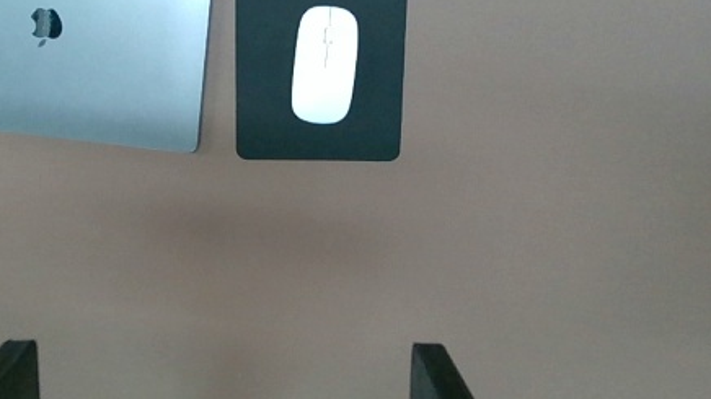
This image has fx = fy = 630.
Operator: Tapping the silver laptop on its left edge sends it which way, away from the centre or toward the centre of the image?
Robot: toward the centre
Operator: If a push sent the silver laptop sliding toward the white mouse, which direction would it head from the camera's viewpoint, left or right?
Robot: right
Operator: Suppose the robot's fingers can barely span the white mouse. Would they span the silver laptop?
Robot: no
Operator: The left gripper takes the white mouse and the right gripper takes the silver laptop, both held across their width. Which gripper is opened further, left arm or right arm?
Robot: right arm
